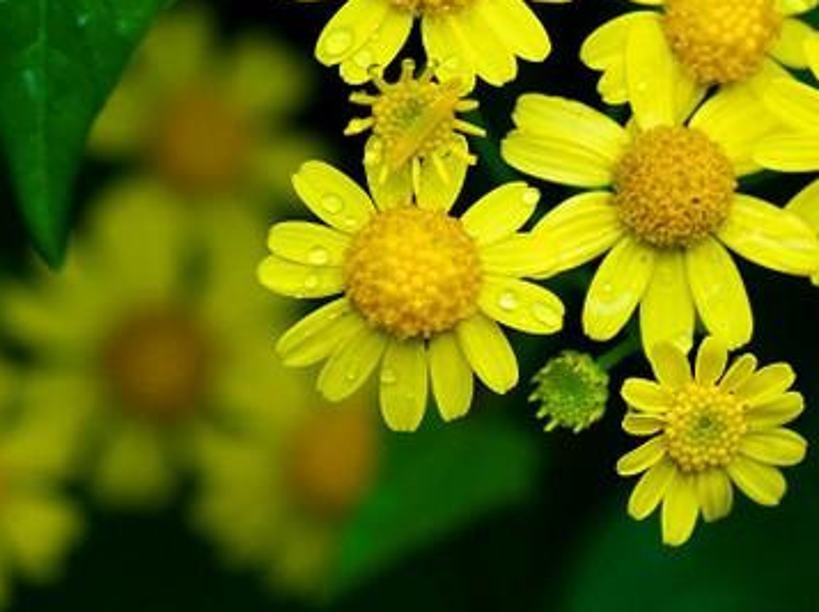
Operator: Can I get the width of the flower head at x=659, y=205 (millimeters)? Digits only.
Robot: 17
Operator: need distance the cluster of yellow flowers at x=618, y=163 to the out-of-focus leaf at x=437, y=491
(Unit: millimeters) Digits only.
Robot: 38
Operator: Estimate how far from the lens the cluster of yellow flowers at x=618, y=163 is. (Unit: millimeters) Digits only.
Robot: 169
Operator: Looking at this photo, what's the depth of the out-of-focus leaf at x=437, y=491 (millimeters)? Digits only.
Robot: 198
